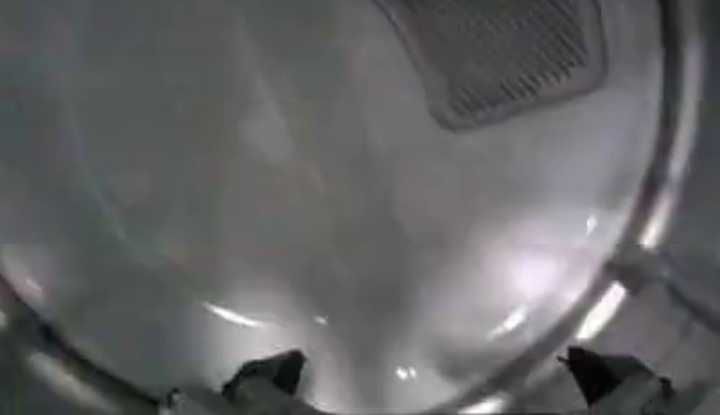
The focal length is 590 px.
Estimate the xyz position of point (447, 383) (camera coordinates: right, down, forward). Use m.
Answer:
(0.087, 0.172, 0.585)

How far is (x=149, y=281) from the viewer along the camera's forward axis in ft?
1.88

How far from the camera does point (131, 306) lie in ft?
1.84

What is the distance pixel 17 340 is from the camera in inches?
20.37

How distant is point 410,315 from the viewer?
1.926 feet

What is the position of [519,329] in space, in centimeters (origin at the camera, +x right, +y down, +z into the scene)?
(15.8, 12.0, 57.8)

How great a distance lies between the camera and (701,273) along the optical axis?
1.565 ft

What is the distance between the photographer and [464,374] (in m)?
0.58

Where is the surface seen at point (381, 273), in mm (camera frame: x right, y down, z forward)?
(22, 64, 581)

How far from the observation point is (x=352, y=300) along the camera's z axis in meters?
0.59

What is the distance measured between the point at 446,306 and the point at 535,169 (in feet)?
0.52

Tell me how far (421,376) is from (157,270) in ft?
0.90

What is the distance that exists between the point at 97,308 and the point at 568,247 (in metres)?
0.44

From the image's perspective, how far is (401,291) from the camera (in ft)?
1.92

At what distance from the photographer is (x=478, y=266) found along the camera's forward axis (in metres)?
0.57

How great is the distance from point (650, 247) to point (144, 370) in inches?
18.72

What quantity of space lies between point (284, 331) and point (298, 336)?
1.5 centimetres

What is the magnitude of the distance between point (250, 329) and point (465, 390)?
0.715ft
